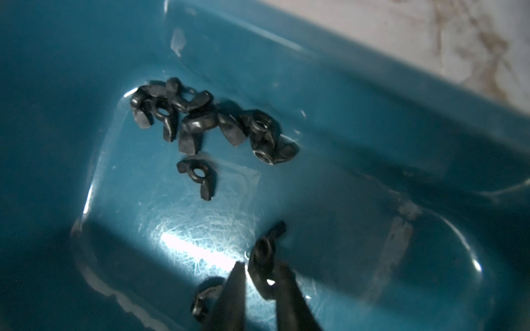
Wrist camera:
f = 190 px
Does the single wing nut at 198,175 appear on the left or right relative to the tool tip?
Pretty sure it's left.
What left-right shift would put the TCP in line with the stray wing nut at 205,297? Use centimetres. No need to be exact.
Around 3 centimetres to the left.
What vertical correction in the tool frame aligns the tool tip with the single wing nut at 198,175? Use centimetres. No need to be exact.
Move the gripper 4 centimetres up.
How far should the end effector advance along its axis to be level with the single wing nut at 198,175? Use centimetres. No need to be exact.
About 3 centimetres, forward only.
